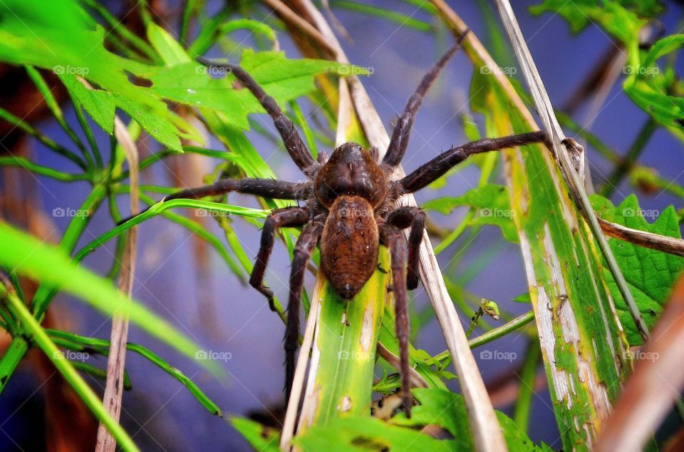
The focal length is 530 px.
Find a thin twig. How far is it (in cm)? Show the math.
Pixel: (124, 287)
Edges: (110, 450), (124, 125)
Span in pixels = sqrt((124 - 110)^2 + (450 - 125)^2) = 325 px
True span: about 4.2 cm
Distance = focal length * true span / span in pixels = 530 * 4.2 / 325 = 6.8 cm
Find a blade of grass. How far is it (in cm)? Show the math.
Pixel: (135, 348)
Edges: (47, 329), (222, 414)
Span in pixels = sqrt((222 - 47)^2 + (414 - 329)^2) = 195 px
True span: about 2.7 cm
Distance = focal length * true span / span in pixels = 530 * 2.7 / 195 = 7.3 cm
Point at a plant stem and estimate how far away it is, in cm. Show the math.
Pixel: (494, 334)
Edges: (435, 359), (534, 315)
Span in pixels = sqrt((534 - 435)^2 + (359 - 315)^2) = 108 px
True span: about 1.4 cm
Distance = focal length * true span / span in pixels = 530 * 1.4 / 108 = 6.9 cm
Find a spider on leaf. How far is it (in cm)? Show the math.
Pixel: (349, 212)
Edges: (286, 397), (463, 35)
Span in pixels = sqrt((463 - 286)^2 + (397 - 35)^2) = 403 px
True span: about 5.5 cm
Distance = focal length * true span / span in pixels = 530 * 5.5 / 403 = 7.2 cm
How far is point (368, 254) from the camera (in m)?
0.063
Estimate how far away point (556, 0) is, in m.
0.094
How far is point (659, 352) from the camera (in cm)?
3.9
